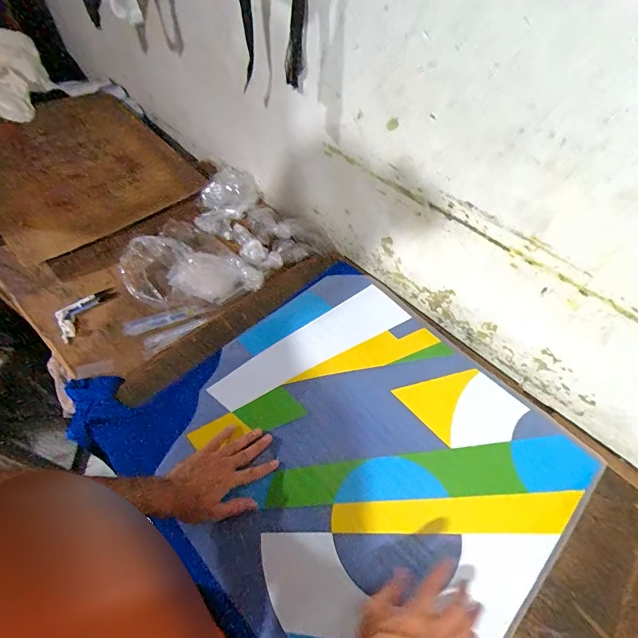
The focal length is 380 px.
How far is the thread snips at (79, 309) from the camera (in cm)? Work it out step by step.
Edge pixels: (115, 289), (63, 341)
Physical size ~ 15.3 cm
Size in pixels = sqrt((115 - 63)**2 + (341 - 289)**2) = 74 px
Depth = focal length * physical size / size in pixels = 380 * 15.3 / 74 = 78.6 cm
